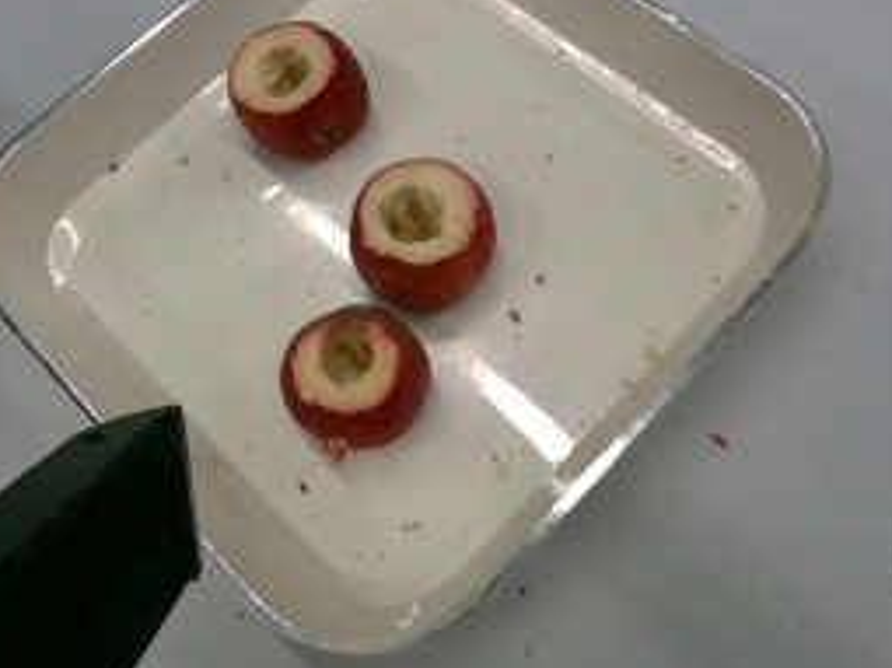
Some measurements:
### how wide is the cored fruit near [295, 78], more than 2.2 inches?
No

